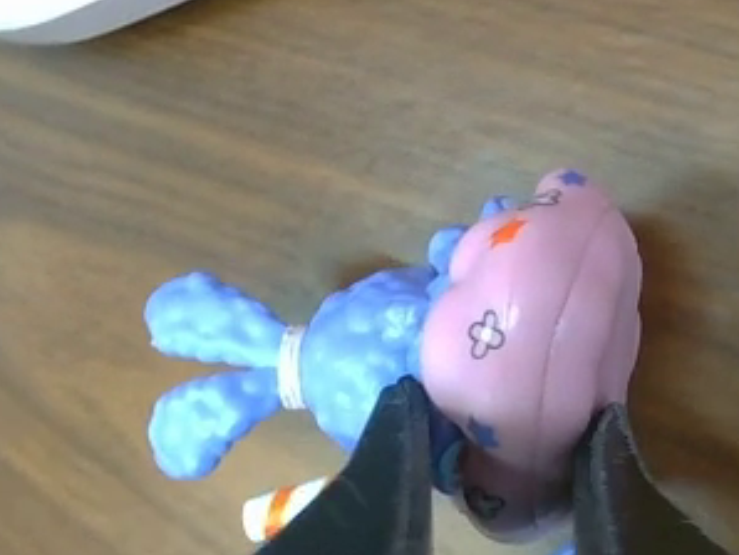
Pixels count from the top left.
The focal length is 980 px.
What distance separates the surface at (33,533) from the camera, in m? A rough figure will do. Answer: 0.27 metres
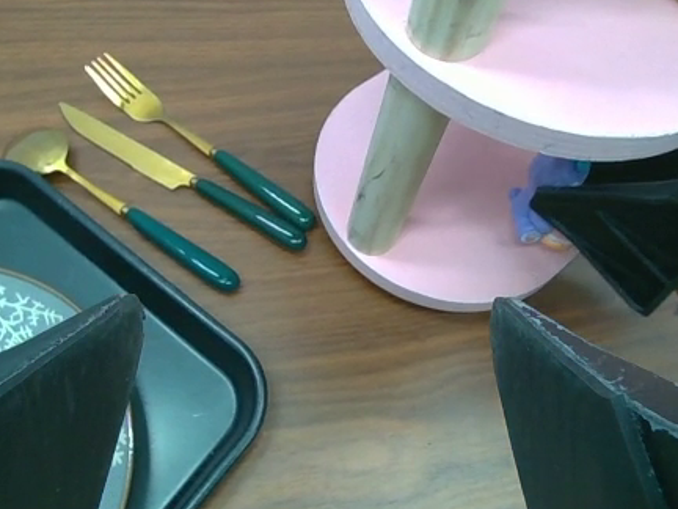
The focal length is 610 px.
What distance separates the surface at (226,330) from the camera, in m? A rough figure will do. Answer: 0.33 metres
